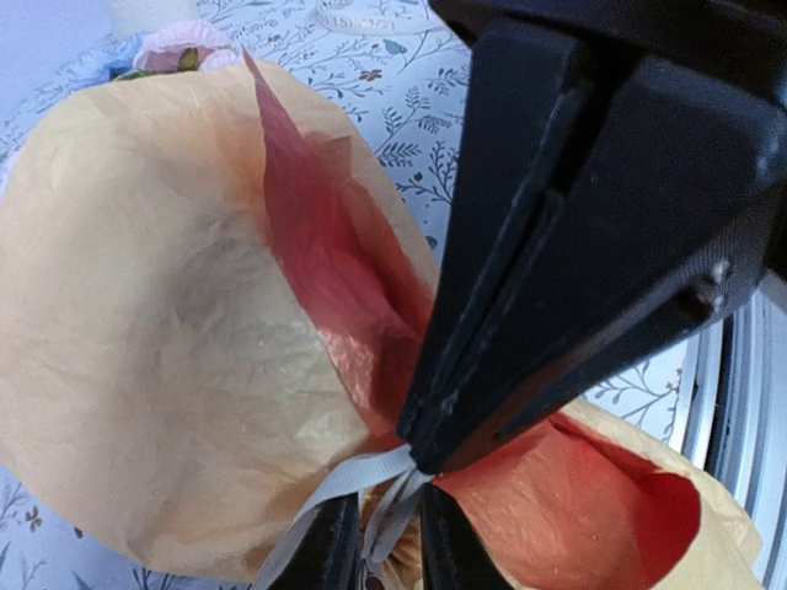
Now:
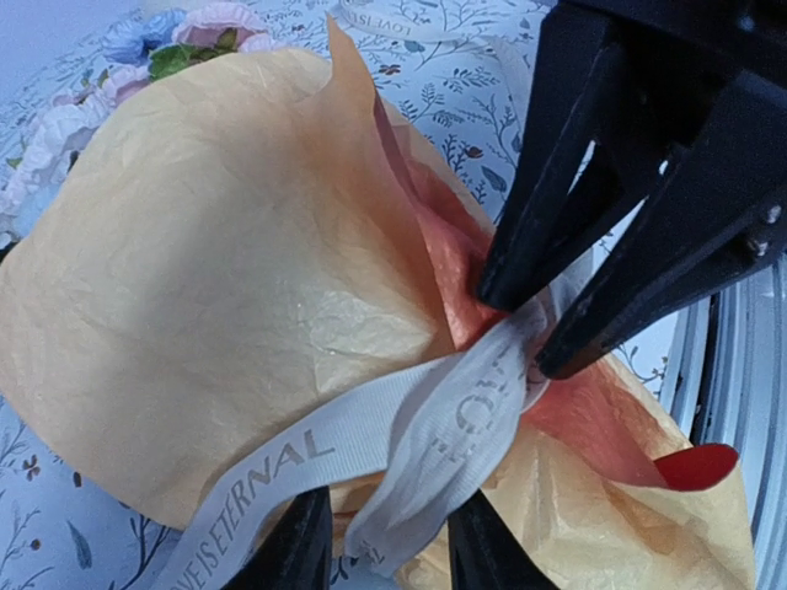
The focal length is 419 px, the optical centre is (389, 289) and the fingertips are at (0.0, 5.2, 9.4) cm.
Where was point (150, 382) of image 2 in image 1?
[123, 425]
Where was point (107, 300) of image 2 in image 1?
[62, 346]
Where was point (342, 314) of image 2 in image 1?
[312, 348]
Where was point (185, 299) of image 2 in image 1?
[138, 341]
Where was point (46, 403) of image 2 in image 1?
[27, 453]
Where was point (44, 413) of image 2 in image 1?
[28, 463]
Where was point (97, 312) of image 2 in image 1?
[55, 359]
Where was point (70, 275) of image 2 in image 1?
[20, 324]
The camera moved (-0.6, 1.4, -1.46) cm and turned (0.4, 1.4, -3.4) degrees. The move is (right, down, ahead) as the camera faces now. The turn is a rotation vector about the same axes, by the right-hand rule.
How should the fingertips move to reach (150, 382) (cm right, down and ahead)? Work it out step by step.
Match in image 1: (123, 425)
Lens distortion: too large to triangulate
Estimated depth: about 12.0 cm
Right of the camera: about -7.8 cm
Down from the camera: about 3.1 cm
Offset = (right, down, depth) - fingertips = (-7.8, 3.1, 12.0) - (0.0, 5.2, 9.4) = (-7.8, -2.1, 2.6) cm
Between the fingers? no
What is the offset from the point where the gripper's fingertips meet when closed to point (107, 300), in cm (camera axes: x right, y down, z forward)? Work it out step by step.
Match in image 1: (62, 346)
Lens distortion: too large to triangulate
Estimated depth: about 11.5 cm
Right of the camera: about -9.2 cm
Down from the camera: about 0.4 cm
Offset = (right, down, depth) - fingertips = (-9.2, 0.4, 11.5) - (0.0, 5.2, 9.4) = (-9.2, -4.8, 2.1) cm
Between the fingers? no
